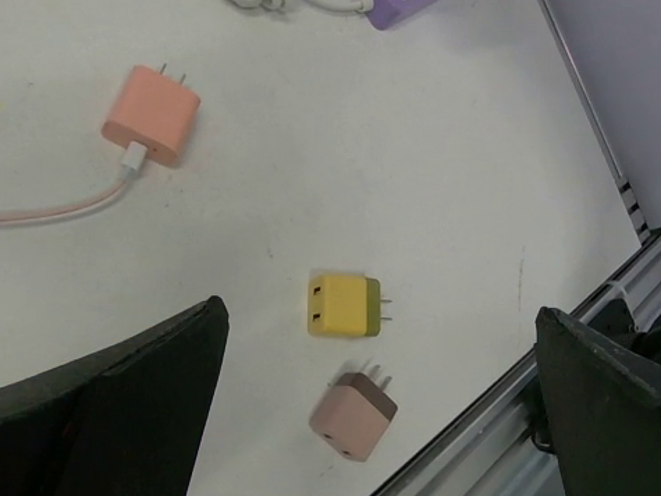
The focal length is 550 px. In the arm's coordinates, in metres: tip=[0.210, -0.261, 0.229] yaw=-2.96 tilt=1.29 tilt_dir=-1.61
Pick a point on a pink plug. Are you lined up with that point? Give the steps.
Pink plug: pixel (152, 116)
Where the gripper would land if it went straight down: (159, 377)
Error right in the picture ≈ -0.036 m
Error up in the picture ≈ 0.144 m
Picture right, in the arm's axes = (cos(yaw), sin(yaw)) = (cos(-2.96), sin(-2.96)) = (-0.984, -0.181)
Picture up, in the arm's axes = (-sin(yaw), cos(yaw)) = (0.181, -0.984)
Move = error right * picture right + error up * picture up = -0.036 * (-0.984, -0.181) + 0.144 * (0.181, -0.984) = (0.061, -0.135) m
Target = tip + move = (0.210, -0.261) + (0.061, -0.135) = (0.271, -0.396) m
Length of the move = sqrt(0.061^2 + (-0.135)^2) = 0.148 m
Lined up (within 0.02 m)? 0.148 >= 0.02, so no
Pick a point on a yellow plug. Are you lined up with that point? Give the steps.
Yellow plug: pixel (340, 304)
Where the gripper would land if it went straight down: (159, 377)
Error right in the picture ≈ 0.102 m
Error up in the picture ≈ 0.055 m
Picture right, in the arm's axes = (cos(yaw), sin(yaw)) = (cos(-2.96), sin(-2.96)) = (-0.984, -0.181)
Picture up, in the arm's axes = (-sin(yaw), cos(yaw)) = (0.181, -0.984)
Move = error right * picture right + error up * picture up = 0.102 * (-0.984, -0.181) + 0.055 * (0.181, -0.984) = (-0.090, -0.073) m
Target = tip + move = (0.210, -0.261) + (-0.090, -0.073) = (0.120, -0.334) m
Length of the move = sqrt((-0.090)^2 + (-0.073)^2) = 0.116 m
Lined up (within 0.02 m)? 0.116 >= 0.02, so no
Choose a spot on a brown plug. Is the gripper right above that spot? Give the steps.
Brown plug: pixel (355, 415)
Where the gripper would land if it went straight down: (159, 377)
Error right in the picture ≈ 0.120 m
Error up in the picture ≈ -0.017 m
Picture right, in the arm's axes = (cos(yaw), sin(yaw)) = (cos(-2.96), sin(-2.96)) = (-0.984, -0.181)
Picture up, in the arm's axes = (-sin(yaw), cos(yaw)) = (0.181, -0.984)
Move = error right * picture right + error up * picture up = 0.120 * (-0.984, -0.181) + (-0.017) * (0.181, -0.984) = (-0.121, -0.005) m
Target = tip + move = (0.210, -0.261) + (-0.121, -0.005) = (0.089, -0.266) m
Length of the move = sqrt((-0.121)^2 + (-0.005)^2) = 0.121 m
Lined up (within 0.02 m)? 0.121 >= 0.02, so no
